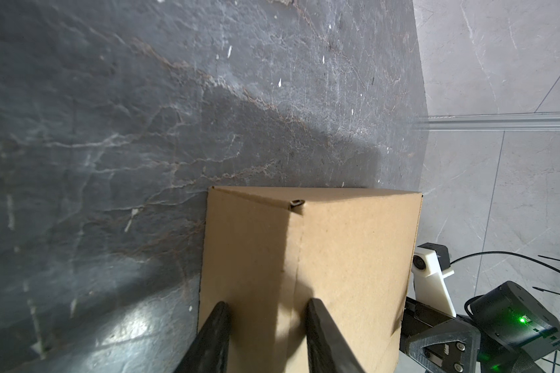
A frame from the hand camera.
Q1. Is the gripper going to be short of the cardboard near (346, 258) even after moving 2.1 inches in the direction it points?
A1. No.

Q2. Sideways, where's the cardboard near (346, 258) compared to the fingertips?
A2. For the cardboard near (346, 258): 1.6 inches to the right.

